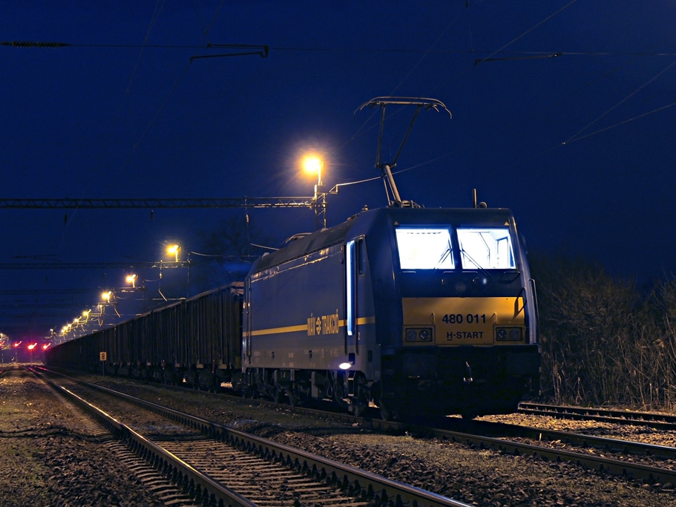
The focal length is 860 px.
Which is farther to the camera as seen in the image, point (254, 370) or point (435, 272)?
point (254, 370)

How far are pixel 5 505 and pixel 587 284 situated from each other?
1568cm

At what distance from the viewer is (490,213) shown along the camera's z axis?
13.9 metres

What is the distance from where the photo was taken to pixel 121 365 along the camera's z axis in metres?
51.3

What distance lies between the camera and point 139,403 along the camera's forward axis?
23.2 meters

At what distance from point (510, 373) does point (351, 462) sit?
3539 millimetres

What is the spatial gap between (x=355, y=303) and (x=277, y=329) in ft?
17.3

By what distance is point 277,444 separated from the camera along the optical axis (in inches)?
455

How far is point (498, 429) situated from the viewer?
13.5 meters

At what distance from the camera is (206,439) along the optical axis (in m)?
14.1

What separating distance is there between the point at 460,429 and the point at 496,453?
2.91m

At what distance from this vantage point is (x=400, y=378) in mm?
12856

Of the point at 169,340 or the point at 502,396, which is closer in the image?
the point at 502,396

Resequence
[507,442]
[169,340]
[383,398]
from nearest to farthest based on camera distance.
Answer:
[507,442]
[383,398]
[169,340]

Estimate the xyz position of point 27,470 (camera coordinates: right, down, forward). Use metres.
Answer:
(-3.95, 2.75, 10.94)

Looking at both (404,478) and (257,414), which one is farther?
(257,414)

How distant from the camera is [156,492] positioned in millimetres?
9054

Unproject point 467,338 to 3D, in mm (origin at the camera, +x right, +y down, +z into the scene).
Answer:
(1983, 1303, 13189)

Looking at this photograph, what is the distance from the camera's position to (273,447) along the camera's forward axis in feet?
37.5

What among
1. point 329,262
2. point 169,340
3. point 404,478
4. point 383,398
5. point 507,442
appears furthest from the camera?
point 169,340

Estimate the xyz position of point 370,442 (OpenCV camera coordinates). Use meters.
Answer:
(0.47, 2.71, 12.35)

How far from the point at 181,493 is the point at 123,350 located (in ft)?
135

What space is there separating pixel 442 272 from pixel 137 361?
1300 inches
